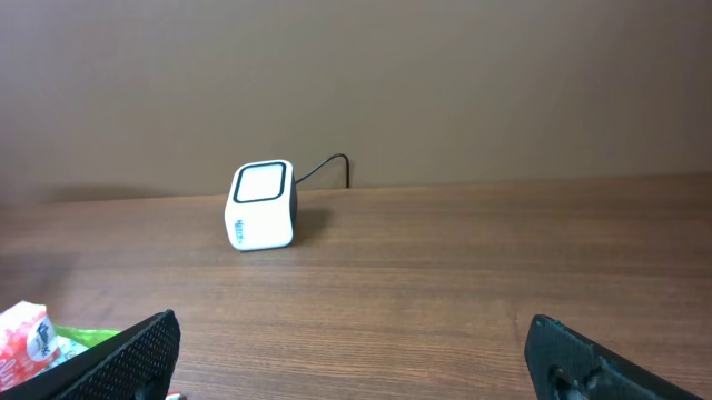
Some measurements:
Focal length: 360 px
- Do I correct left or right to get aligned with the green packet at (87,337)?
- left
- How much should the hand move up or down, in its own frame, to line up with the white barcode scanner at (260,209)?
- 14.0 cm down
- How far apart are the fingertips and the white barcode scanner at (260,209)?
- 40.4 cm
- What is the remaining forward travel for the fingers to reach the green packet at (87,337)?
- 17.8 cm
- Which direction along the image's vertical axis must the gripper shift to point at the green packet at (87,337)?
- down
